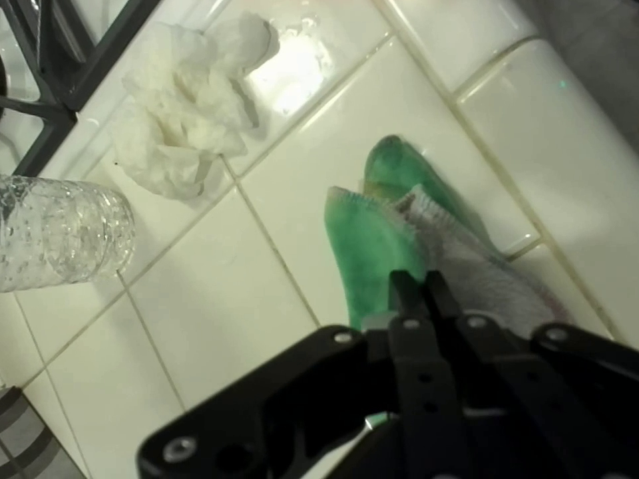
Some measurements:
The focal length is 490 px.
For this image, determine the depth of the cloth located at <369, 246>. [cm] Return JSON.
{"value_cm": 18.9}
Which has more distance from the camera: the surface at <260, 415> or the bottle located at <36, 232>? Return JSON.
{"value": "bottle located at <36, 232>"}
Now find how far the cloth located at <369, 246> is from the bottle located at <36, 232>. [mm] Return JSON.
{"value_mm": 184}
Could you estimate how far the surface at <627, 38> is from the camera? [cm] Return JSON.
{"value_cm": 98.7}
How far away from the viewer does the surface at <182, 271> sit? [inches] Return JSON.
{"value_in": 11.7}
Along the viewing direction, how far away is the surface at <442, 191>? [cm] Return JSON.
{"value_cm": 20.0}
